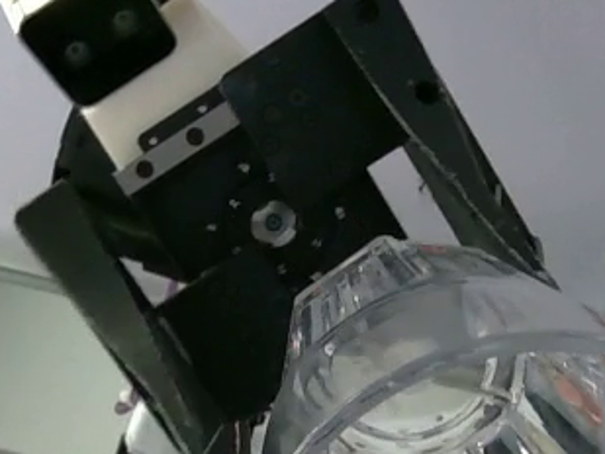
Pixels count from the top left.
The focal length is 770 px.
Prompt: distance camera point [93, 233]
Roughly is fine.
Response: 8 inches

Prompt: Checking: how far is point [555, 4] from my camera right now? Roughly is fine.
Response: 24 inches

Prompt: If I'm looking through this camera, how far away is point [322, 237]? Roughly is fine.
Response: 10 inches

Prompt: Please tell me the depth of point [496, 335] as seen from the camera. Roughly is fine.
Response: 4 inches

Prompt: Estimate the distance between the camera and point [42, 24]. Roughly is fine.
Response: 9 inches

Prompt: Tell me which of point [453, 188] and point [574, 439] sits nearer to the lens.
Response: Point [574, 439]

